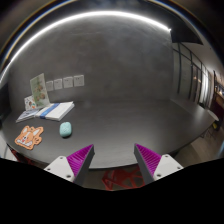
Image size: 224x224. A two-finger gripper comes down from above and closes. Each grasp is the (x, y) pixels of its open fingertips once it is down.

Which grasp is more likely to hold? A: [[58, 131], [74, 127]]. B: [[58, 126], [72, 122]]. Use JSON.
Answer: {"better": "A", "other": "misses"}

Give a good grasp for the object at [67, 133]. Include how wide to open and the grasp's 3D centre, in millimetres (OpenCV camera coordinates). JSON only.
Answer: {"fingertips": [[59, 132], [73, 129]], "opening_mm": 80, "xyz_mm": [-226, 94, 384]}

